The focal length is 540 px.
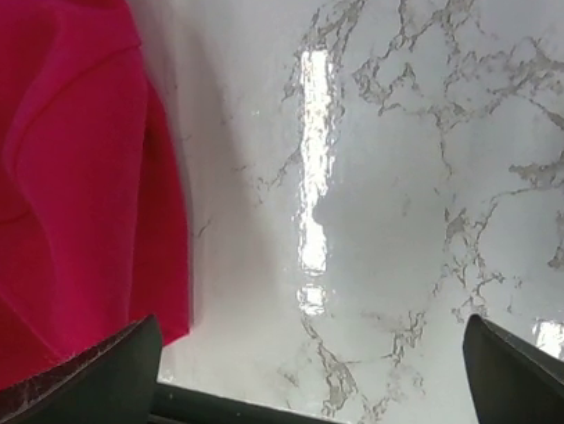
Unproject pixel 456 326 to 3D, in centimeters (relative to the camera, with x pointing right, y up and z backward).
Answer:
(6.4, -4.2, -19.1)

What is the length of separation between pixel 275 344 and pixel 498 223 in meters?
0.10

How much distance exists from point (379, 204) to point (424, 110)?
36mm

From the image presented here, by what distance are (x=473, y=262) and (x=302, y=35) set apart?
0.320 ft

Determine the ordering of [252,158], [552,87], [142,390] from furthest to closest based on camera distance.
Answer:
[252,158], [552,87], [142,390]

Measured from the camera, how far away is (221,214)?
0.22 meters

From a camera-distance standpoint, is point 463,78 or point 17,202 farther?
point 17,202

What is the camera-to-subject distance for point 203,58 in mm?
205

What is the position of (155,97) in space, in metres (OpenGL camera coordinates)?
(-0.047, 0.042, -0.211)

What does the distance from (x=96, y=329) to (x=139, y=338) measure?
59 mm

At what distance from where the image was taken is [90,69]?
0.18 meters

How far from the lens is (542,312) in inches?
7.03

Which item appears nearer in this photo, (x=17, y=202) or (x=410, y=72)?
(x=410, y=72)

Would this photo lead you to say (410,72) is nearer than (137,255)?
Yes

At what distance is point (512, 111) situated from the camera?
0.552ft

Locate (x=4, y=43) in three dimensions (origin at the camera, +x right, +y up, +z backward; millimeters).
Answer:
(-99, 60, -205)

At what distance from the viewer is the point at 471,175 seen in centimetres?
17.7

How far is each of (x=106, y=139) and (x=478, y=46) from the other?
0.397ft

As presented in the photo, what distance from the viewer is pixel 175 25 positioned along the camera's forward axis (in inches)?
8.09

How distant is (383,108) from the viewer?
184 mm

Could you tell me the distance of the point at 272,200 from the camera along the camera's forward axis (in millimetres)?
208

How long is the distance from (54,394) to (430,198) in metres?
0.13

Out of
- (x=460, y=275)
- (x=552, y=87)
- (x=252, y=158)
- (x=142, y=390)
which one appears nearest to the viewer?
(x=142, y=390)
